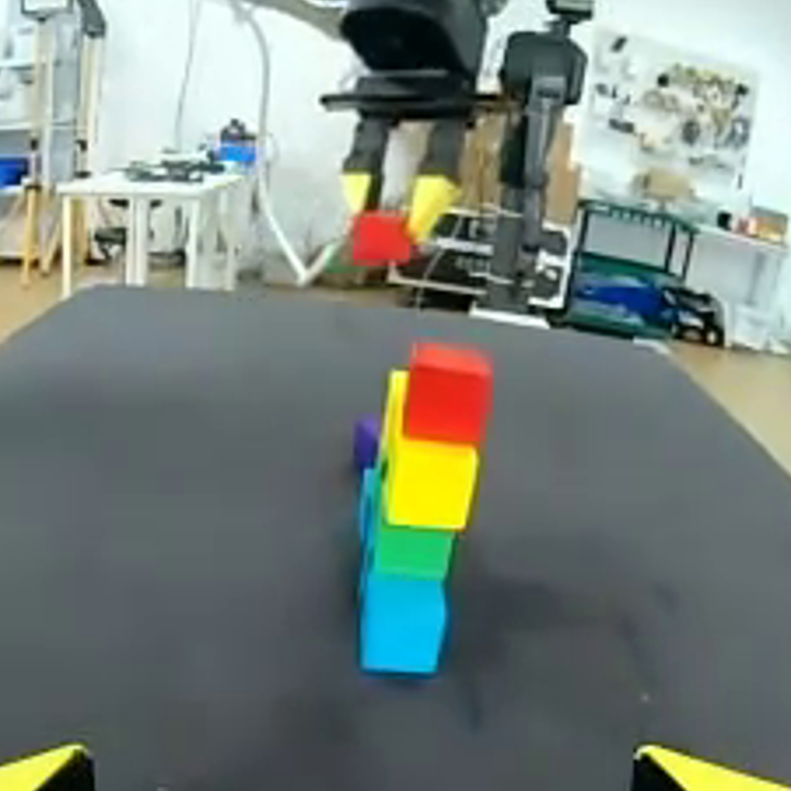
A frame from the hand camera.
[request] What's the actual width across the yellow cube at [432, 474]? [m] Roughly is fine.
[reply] Best guess: 0.03 meters.
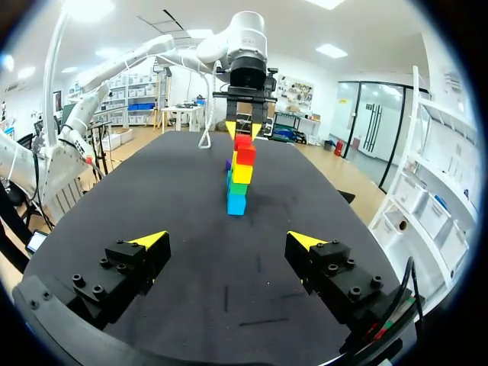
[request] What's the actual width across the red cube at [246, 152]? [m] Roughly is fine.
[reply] Best guess: 0.03 meters.
